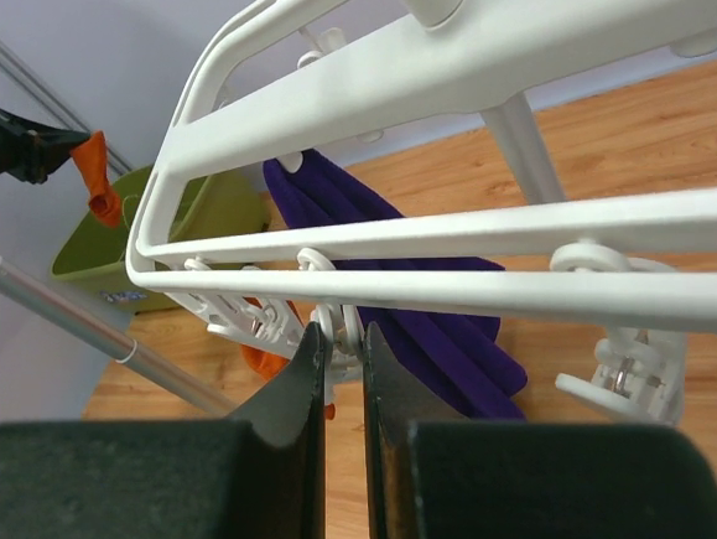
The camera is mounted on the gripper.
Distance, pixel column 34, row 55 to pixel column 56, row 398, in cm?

I get 63.0 cm.

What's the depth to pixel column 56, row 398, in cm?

86.2 cm from the camera.

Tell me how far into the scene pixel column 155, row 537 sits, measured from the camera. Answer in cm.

About 2.9 cm from the camera.

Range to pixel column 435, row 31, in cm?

The camera is 12.8 cm from pixel column 435, row 31.

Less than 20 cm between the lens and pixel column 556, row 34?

Yes.

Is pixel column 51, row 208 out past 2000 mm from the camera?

No.

